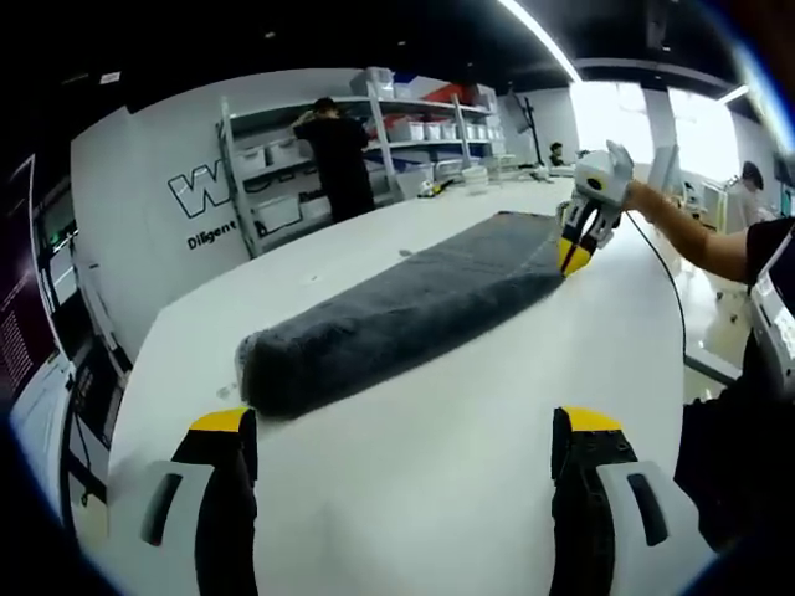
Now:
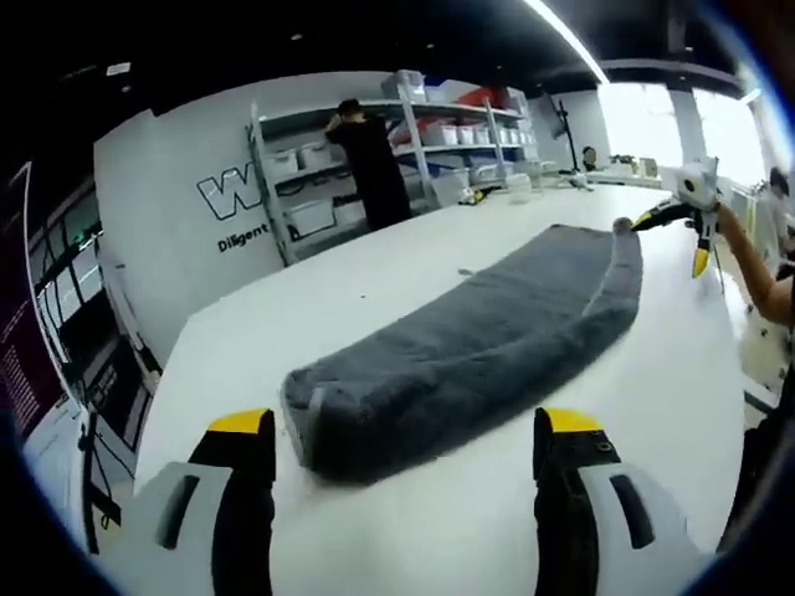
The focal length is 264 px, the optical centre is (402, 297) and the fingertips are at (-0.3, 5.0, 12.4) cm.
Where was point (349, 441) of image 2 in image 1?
[279, 373]
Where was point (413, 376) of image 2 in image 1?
[332, 323]
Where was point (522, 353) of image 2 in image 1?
[434, 307]
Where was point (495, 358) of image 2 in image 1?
[408, 311]
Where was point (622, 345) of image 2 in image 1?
[545, 308]
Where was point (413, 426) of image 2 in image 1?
[333, 363]
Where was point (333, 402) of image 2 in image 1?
[267, 342]
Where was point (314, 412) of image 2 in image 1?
[250, 349]
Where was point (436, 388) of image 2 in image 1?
[355, 333]
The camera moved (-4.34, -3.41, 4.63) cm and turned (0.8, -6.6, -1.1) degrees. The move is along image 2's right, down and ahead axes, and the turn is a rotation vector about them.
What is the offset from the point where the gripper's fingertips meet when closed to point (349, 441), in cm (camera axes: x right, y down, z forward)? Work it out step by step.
In image 1: (279, 373)
Lens distortion: too large to triangulate
Estimated depth ≈ 15.9 cm
Right of the camera ≈ -3.6 cm
Down from the camera ≈ 9.8 cm
From the fingertips = (right, down, depth) − fingertips = (-3.6, 9.8, 15.9) − (-0.3, 5.0, 12.4) = (-3.3, 4.8, 3.5) cm
Between the fingers? no
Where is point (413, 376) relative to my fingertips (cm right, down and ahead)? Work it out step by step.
In image 1: (332, 323)
Lens distortion: small
Corrected for the turn = (332, 323) rotated by (-0.8, 6.6, 1.1) degrees = (363, 325)
Disparity in y = 325 − 376 = -51 px
Pixels from centre = 325 − 297 = 28 px
Depth = (focal length × move down − pixels from centre × move ahead) ÷ disparity = (264 × (-3.41) − 28 × 4.63) ÷ (-51) = (-900.24 − 129.64) ÷ (-51) = -1029.88 ÷ (-51) = 20.2 cm
Right of the camera ≈ 0.8 cm
Down from the camera ≈ 6.3 cm
From the fingertips = (right, down, depth) − fingertips = (0.8, 6.3, 20.2) − (-0.3, 5.0, 12.4) = (1.1, 1.3, 7.8) cm
Between the fingers? no
